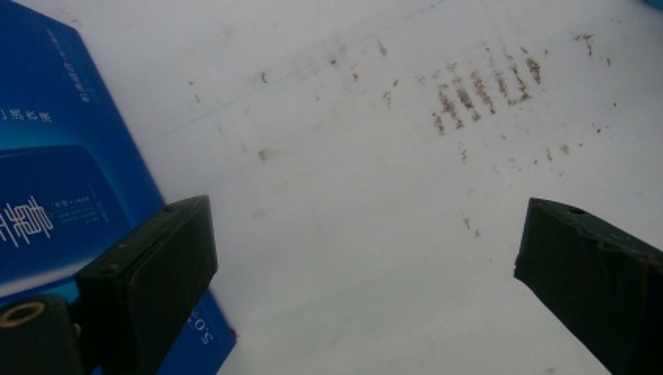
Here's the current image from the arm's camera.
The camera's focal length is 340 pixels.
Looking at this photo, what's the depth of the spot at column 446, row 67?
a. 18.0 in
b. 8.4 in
b
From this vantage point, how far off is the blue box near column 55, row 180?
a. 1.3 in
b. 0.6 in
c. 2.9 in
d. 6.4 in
d
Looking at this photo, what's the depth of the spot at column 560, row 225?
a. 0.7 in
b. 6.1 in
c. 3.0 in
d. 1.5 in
c
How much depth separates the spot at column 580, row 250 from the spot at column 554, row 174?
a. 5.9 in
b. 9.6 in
a
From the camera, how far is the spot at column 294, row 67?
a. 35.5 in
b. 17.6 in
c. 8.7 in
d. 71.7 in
c
